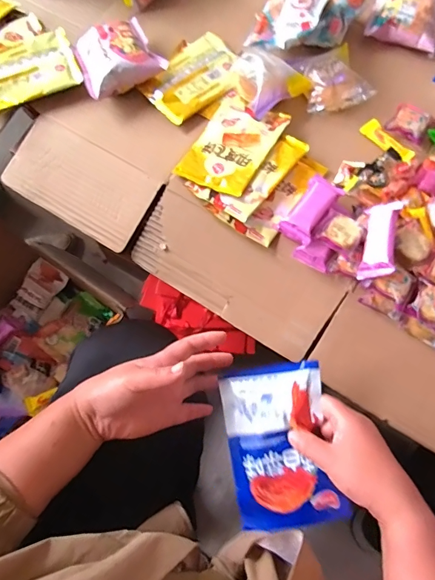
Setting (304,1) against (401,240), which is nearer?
(401,240)

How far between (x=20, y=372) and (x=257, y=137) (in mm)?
617

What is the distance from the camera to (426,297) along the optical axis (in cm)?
49.5

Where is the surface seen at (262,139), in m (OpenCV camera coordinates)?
(0.062, -0.208, 0.572)

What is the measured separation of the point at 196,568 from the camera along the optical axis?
1.303 ft

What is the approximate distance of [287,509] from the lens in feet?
1.47

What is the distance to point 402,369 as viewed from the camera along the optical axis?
519 millimetres

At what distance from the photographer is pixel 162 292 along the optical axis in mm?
854

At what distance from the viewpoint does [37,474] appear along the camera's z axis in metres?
0.40

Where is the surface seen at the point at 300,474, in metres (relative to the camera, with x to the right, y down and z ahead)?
(0.090, 0.199, 0.446)

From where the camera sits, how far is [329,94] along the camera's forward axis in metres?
0.60

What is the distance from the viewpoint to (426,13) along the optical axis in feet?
2.03

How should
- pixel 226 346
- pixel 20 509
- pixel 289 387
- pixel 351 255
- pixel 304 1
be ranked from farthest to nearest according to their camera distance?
pixel 226 346, pixel 304 1, pixel 351 255, pixel 289 387, pixel 20 509

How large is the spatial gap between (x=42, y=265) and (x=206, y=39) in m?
0.53

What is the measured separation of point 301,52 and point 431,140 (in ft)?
0.78

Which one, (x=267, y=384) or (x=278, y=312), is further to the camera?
(x=278, y=312)

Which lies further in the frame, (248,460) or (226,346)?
(226,346)

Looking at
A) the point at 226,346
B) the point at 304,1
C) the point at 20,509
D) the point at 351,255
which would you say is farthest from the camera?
the point at 226,346

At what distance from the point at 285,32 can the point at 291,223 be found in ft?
0.94

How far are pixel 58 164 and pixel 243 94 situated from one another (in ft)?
0.94

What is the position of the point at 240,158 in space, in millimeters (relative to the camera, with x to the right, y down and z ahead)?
(32, -180, 565)

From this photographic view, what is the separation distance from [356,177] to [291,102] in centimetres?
15.4

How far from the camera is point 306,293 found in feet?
1.78
